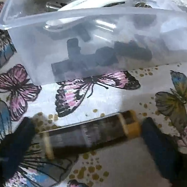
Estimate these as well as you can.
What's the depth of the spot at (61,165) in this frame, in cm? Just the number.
10.2
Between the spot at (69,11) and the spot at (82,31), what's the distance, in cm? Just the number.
1.8
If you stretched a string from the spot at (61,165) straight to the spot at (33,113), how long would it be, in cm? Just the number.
4.8
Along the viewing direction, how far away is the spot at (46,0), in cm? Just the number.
19.1
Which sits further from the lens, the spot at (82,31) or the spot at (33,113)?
spot at (33,113)
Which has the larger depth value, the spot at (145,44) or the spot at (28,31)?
spot at (145,44)
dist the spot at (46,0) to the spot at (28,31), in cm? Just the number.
16.3
